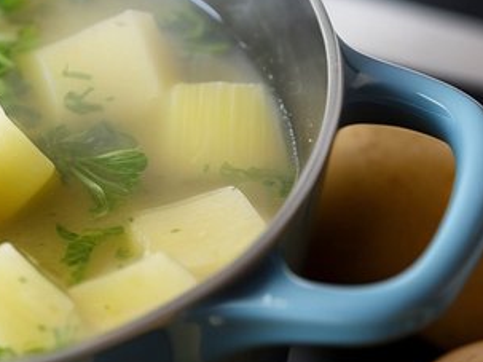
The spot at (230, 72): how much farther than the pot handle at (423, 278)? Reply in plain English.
The depth of the spot at (230, 72) minus the depth of the pot handle at (423, 278) comes out to 0.166 metres.
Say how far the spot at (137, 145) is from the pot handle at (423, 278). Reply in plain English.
From the spot at (137, 145) to the pot handle at (423, 278) it is 0.156 metres.
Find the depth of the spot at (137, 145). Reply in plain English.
Relative to the camera, the spot at (137, 145) sits at a depth of 0.838 metres.
